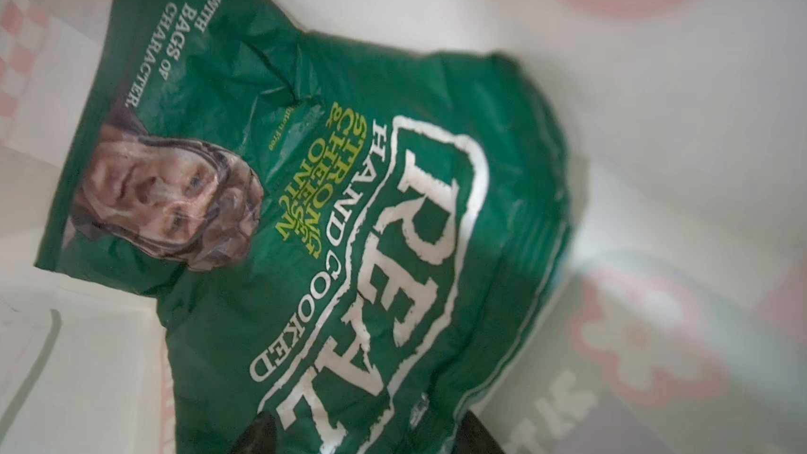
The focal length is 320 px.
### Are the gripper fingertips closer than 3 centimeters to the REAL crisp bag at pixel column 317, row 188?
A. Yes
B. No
B

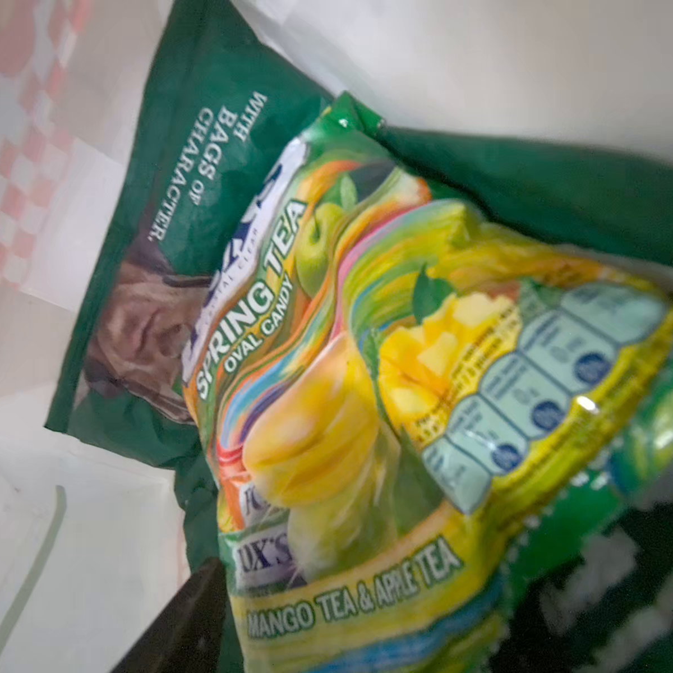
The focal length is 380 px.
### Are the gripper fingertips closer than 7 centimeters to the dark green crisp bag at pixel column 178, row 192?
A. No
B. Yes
A

